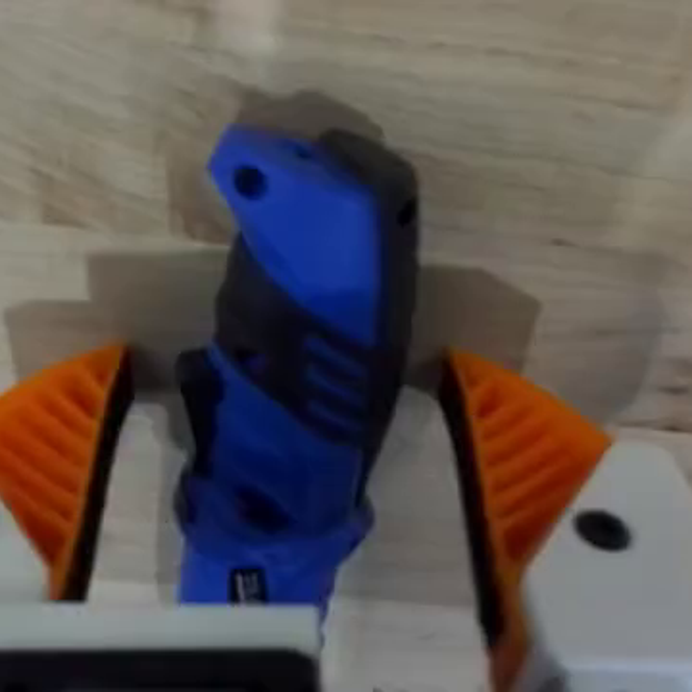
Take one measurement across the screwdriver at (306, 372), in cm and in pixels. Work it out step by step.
True size: about 5.4 cm
Opposite edges: (183, 353), (401, 387)
Apparent size = sqrt((401 - 183)^2 + (387 - 353)^2) = 221 px
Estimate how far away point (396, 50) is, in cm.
15.6
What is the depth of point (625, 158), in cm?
16.9
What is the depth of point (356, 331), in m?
0.152
